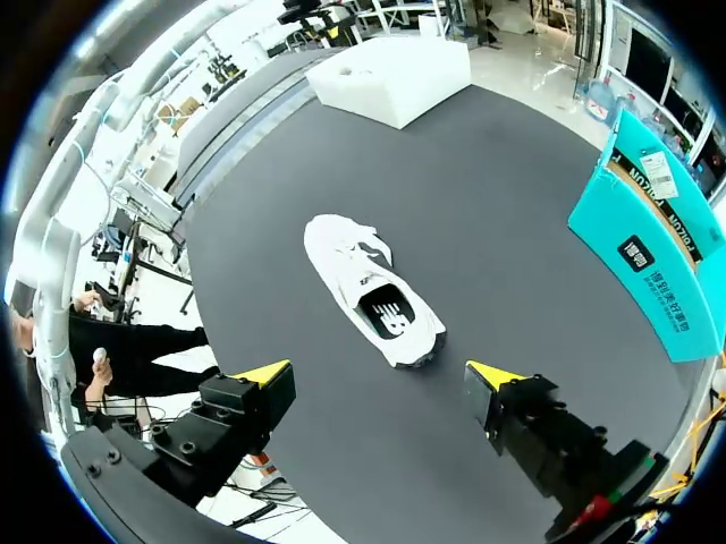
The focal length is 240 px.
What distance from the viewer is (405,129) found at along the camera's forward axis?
473 millimetres

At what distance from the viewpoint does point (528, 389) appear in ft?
0.218

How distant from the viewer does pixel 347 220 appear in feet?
1.230

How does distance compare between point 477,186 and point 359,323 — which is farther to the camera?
point 477,186

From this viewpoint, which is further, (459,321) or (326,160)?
(326,160)

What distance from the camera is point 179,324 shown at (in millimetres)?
1674

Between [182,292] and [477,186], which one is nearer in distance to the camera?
[477,186]

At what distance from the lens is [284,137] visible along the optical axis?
621 mm

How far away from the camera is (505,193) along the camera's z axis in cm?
36.1

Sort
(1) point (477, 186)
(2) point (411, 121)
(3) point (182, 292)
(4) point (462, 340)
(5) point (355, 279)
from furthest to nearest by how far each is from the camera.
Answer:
(3) point (182, 292)
(2) point (411, 121)
(1) point (477, 186)
(4) point (462, 340)
(5) point (355, 279)

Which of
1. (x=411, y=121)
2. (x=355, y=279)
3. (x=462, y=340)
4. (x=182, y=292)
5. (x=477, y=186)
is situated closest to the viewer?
(x=355, y=279)

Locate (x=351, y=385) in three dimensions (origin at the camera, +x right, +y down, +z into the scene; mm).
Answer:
(-45, 165, 339)

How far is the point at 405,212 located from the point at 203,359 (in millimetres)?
1878

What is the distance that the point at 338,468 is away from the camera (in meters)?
0.298

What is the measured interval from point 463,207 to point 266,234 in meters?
0.418

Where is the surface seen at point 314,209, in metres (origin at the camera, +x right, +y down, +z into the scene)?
(-0.136, -0.146, 0.470)

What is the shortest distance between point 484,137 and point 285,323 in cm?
55.2

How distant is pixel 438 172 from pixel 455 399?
1.278ft

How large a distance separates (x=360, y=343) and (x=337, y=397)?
0.314 ft

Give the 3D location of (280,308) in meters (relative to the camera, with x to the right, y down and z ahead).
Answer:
(-0.187, 0.056, 0.419)

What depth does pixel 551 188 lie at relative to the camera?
33.6cm

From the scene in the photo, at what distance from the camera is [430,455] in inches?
10.76

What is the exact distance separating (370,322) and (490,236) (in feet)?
0.755
